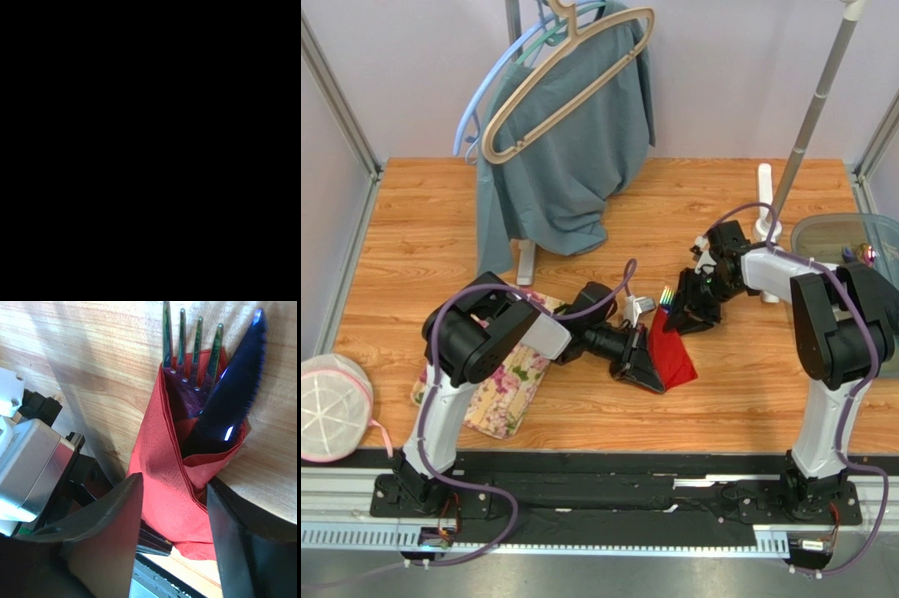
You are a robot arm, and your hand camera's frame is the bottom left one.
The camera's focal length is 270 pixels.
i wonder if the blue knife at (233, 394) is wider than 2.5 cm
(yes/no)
No.
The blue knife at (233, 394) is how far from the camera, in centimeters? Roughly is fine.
10 cm.
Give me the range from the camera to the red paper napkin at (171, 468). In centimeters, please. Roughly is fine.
13 cm.
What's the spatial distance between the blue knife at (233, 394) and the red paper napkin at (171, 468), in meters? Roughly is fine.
0.05 m.
